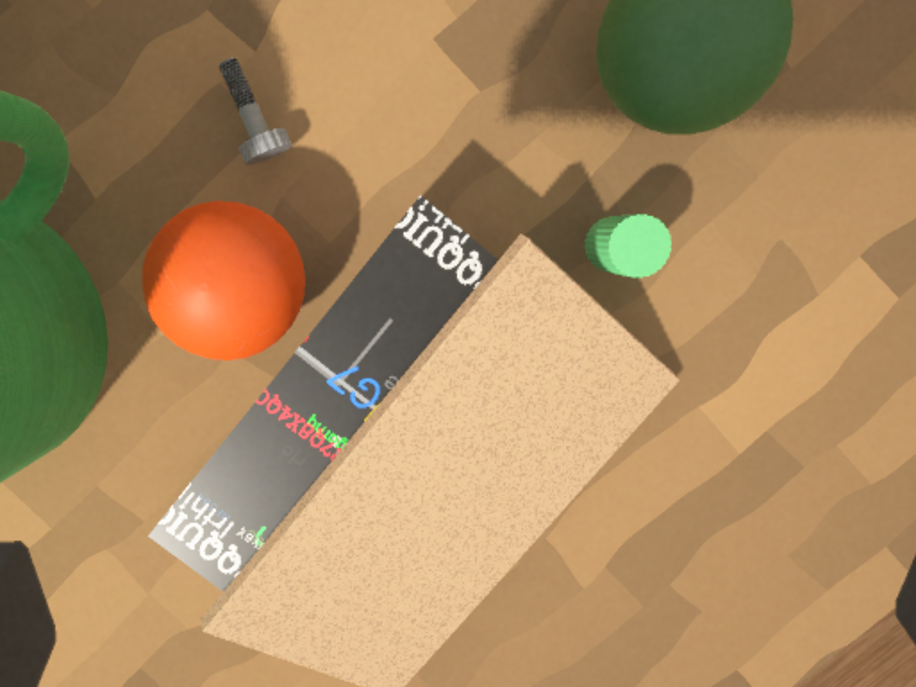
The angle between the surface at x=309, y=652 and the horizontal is 26°.
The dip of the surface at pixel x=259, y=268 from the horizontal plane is 39°.
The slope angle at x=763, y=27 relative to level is 23°.
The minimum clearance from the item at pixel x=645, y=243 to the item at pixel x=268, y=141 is 9 centimeters.
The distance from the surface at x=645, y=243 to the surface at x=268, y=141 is 10 centimeters.
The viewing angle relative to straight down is 10°.
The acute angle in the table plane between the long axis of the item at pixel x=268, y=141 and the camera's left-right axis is 67°.
